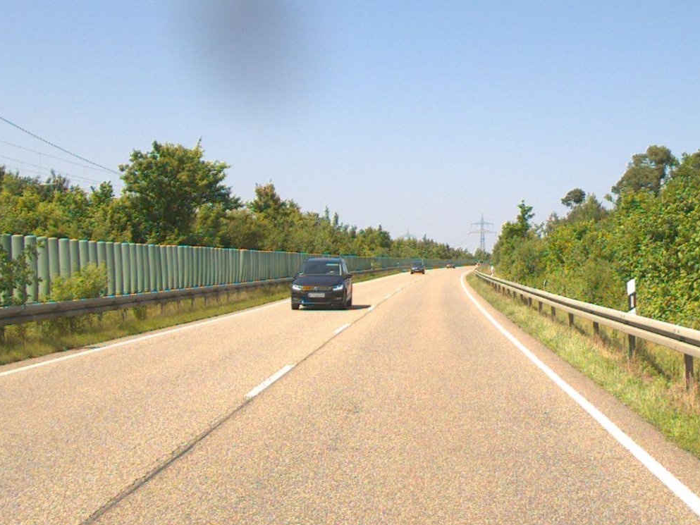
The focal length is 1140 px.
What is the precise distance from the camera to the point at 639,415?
11.3 m

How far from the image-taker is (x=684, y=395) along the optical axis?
13258 millimetres

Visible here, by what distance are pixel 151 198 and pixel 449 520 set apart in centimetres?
4464

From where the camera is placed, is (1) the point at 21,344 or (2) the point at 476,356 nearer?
(2) the point at 476,356

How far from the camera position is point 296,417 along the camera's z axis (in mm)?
11399

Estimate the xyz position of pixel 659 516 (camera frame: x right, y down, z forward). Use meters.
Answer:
(1.88, 1.47, 6.79)

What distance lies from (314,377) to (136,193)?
3588 centimetres

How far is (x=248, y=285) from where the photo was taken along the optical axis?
44.3 meters

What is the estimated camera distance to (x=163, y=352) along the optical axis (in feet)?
64.9

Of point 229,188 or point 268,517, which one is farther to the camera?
point 229,188

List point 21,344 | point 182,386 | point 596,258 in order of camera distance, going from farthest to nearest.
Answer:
point 596,258 > point 21,344 > point 182,386

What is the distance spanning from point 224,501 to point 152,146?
43.8 m

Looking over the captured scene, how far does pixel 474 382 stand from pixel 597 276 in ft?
84.1

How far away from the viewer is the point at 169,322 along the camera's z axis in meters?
28.3

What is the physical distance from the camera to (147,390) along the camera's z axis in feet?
45.4

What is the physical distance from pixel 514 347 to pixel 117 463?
12961 millimetres

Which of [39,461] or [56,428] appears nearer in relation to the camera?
[39,461]

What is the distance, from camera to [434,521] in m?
6.69

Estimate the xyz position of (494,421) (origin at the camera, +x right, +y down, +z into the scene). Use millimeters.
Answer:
(1397, 1466, 10917)

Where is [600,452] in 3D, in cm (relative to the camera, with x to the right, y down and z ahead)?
(205, 148, 920)

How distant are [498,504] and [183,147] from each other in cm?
4339

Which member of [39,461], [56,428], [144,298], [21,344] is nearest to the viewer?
[39,461]

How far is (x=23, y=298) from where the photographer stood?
67.5 ft
